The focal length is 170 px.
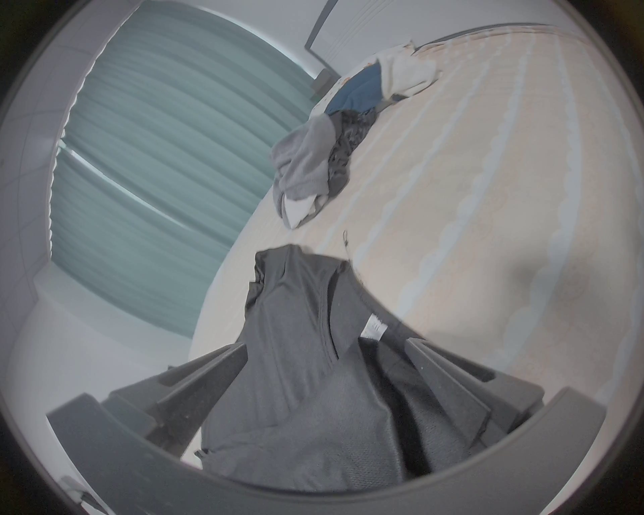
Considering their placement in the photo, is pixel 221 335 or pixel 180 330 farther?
pixel 180 330

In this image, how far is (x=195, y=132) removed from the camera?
3.177 feet

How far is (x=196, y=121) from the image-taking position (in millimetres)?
927

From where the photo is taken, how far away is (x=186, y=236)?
1349 mm

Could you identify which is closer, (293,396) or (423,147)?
(293,396)

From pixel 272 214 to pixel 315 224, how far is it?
0.388 metres

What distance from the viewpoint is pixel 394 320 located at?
0.125m

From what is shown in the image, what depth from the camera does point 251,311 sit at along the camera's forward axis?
33.1 centimetres

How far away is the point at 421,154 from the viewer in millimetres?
179

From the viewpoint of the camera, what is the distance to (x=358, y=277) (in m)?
0.177

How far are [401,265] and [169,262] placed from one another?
1.993 meters

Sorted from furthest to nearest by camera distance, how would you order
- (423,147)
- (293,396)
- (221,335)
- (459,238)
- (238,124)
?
1. (238,124)
2. (221,335)
3. (423,147)
4. (293,396)
5. (459,238)

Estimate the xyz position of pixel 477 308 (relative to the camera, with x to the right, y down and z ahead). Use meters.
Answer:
(0.099, 0.033, 0.085)

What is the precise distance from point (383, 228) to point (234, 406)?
37.8 cm

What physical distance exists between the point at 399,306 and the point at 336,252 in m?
0.113

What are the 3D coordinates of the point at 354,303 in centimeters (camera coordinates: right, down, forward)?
(3.2, 4.4, 16.4)

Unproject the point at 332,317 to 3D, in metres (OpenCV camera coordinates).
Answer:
(0.012, 0.062, 0.176)

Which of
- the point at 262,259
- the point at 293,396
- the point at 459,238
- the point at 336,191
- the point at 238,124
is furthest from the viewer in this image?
the point at 238,124

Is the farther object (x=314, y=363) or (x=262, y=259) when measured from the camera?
(x=262, y=259)

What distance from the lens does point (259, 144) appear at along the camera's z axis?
3.927 ft

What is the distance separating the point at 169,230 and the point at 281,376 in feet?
5.750

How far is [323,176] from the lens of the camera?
0.274m

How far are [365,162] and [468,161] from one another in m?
0.182
